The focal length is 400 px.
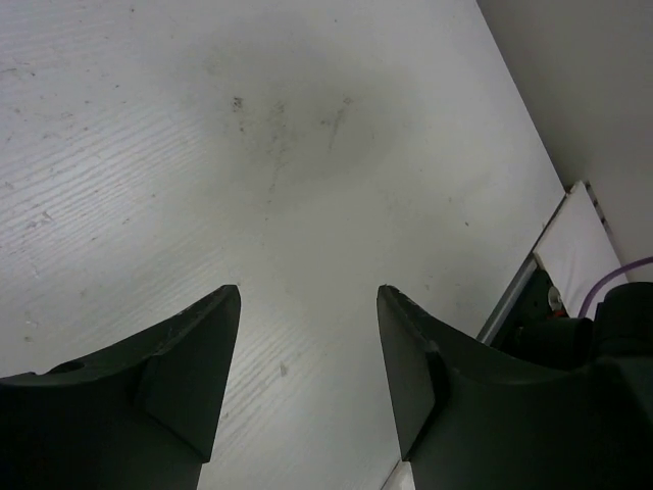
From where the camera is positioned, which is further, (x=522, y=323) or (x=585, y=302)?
(x=585, y=302)

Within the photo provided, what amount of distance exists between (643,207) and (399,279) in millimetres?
428

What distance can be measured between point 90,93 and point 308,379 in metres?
0.207

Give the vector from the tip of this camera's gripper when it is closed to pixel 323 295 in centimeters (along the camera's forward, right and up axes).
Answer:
(12.5, 0.8, -1.4)

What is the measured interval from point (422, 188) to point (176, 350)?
303 mm

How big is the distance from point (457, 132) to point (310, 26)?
182 millimetres

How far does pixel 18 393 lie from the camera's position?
0.144ft

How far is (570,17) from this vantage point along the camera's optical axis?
46.4cm

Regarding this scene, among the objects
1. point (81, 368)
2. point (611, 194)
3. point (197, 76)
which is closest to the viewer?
point (81, 368)

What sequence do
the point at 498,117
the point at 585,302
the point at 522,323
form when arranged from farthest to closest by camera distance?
the point at 585,302 → the point at 498,117 → the point at 522,323

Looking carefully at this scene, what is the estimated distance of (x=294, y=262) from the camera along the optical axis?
264mm

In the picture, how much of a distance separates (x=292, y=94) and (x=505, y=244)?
277mm

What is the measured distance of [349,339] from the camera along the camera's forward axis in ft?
0.923

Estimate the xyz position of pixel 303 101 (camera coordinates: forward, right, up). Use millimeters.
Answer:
(289, -11, 109)

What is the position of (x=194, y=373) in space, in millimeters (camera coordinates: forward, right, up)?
(102, -32, -31)

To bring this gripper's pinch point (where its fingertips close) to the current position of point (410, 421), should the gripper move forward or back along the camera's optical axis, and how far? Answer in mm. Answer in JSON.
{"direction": "back", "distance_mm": 51}

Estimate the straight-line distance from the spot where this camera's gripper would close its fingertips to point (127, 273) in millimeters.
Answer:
108

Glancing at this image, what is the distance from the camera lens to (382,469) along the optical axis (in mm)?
281

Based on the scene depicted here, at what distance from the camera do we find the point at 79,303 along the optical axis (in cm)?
18.9

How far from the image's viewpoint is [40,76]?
194 mm

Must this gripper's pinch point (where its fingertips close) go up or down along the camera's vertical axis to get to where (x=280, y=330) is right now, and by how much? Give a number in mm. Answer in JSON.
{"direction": "down", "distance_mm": 33}

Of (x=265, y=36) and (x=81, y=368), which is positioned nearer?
(x=81, y=368)

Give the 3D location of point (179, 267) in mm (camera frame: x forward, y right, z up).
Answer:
(219, -77, -10)

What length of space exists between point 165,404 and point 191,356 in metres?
0.017

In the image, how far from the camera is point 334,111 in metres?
0.305

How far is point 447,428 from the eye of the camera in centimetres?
7.0

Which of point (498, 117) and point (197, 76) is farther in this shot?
point (498, 117)
